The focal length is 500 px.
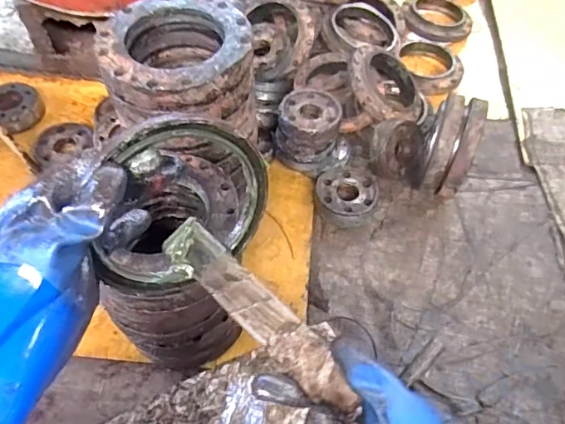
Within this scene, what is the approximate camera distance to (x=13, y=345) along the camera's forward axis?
0.30 metres

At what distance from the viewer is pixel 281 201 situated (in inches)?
39.00

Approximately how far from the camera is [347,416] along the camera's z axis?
1.149 feet

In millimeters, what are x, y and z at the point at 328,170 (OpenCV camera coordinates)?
(93, -83, 1003)

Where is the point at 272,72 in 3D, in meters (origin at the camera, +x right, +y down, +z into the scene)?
(-0.021, -0.287, 1.027)

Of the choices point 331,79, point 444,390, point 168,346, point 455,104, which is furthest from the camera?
point 331,79

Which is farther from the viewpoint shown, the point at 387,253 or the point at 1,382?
the point at 387,253

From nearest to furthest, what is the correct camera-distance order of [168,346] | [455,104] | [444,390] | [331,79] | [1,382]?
[1,382], [168,346], [444,390], [455,104], [331,79]

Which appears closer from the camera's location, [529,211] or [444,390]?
[444,390]

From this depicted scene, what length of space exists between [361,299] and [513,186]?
17.46 inches

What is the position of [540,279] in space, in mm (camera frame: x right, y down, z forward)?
(475, 125, 917)

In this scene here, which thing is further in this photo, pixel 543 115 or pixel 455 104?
pixel 543 115

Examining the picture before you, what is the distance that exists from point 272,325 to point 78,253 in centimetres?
15.4

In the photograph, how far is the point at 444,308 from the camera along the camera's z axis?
2.855ft

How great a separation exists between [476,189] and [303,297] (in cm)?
45.4

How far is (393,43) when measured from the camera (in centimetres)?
120.0

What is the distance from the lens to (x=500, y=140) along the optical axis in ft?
3.71

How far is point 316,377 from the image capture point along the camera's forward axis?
366 mm

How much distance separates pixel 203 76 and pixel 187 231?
0.802 feet

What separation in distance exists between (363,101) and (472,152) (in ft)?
0.82

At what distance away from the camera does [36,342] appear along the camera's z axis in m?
0.31

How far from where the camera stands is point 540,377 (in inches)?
31.42

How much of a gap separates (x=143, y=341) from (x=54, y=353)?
1.278 ft
